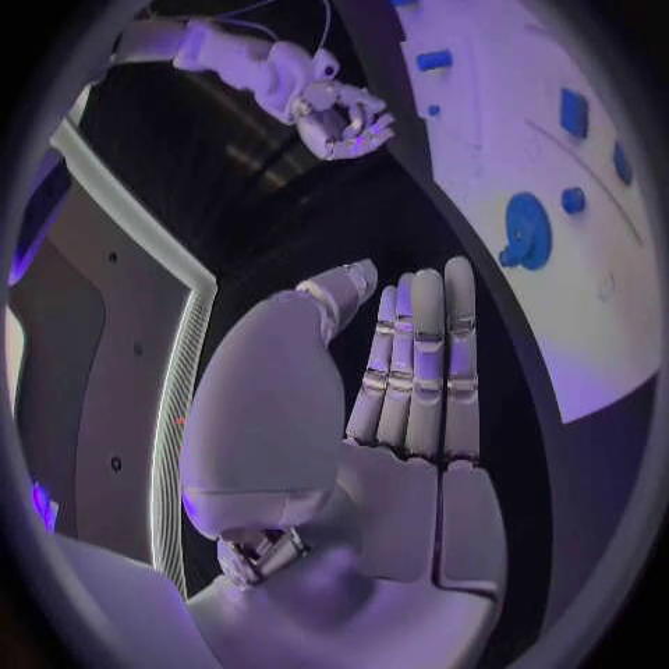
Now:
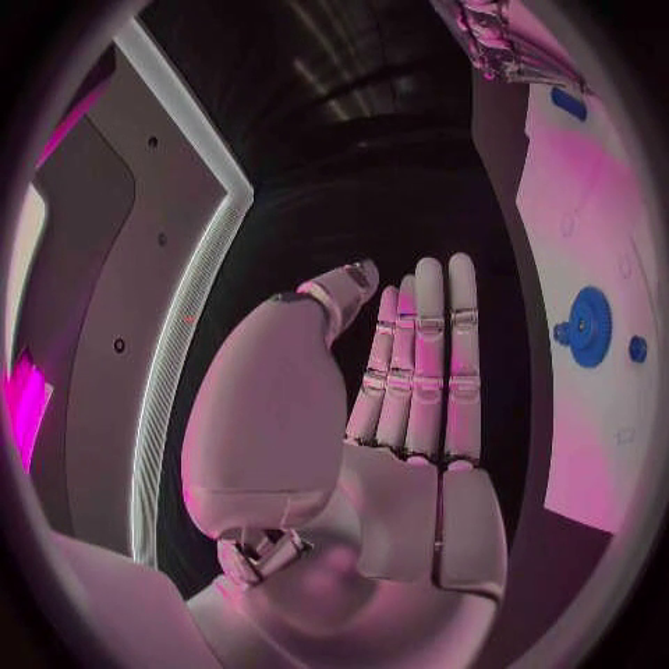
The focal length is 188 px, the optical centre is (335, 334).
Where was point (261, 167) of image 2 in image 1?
[218, 255]
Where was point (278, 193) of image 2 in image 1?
[238, 274]
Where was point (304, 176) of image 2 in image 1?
[258, 249]
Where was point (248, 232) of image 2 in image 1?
[218, 319]
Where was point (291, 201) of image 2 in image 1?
[252, 277]
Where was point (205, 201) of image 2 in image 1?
[171, 302]
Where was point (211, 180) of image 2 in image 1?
[173, 281]
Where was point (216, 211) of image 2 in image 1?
[184, 309]
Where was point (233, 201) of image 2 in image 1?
[198, 295]
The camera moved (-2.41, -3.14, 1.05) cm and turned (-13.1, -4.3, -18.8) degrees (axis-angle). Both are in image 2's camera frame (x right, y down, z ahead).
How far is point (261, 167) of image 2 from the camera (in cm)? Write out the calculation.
Match in image 1: (218, 255)
Lens distortion: too large to triangulate
Depth ≈ 139.8 cm
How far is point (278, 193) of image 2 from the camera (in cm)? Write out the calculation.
Match in image 1: (238, 274)
Lens distortion: too large to triangulate
Depth ≈ 128.5 cm
